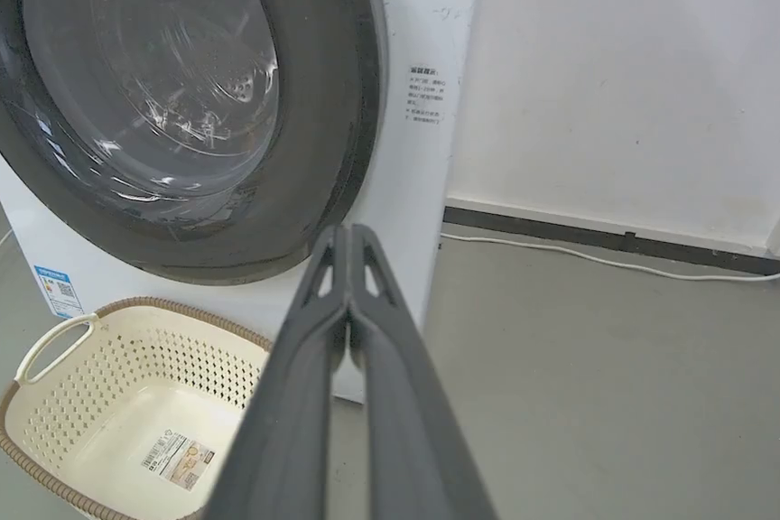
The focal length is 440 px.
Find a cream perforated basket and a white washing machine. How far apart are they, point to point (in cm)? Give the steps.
Cream perforated basket: pixel (113, 425), depth ≈ 61.3 cm
White washing machine: pixel (201, 39), depth ≈ 44.9 cm
Offset in the image plane ≈ 51.1 cm
Depth offset = 61.3 − 44.9 = 16.4 cm
Total distance = √(offset in the image plane² + depth offset²) = √(51.1² + 16.4²) = 53.7 cm
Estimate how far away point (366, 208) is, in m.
0.446
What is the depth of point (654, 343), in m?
0.755
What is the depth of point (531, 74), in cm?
84.2
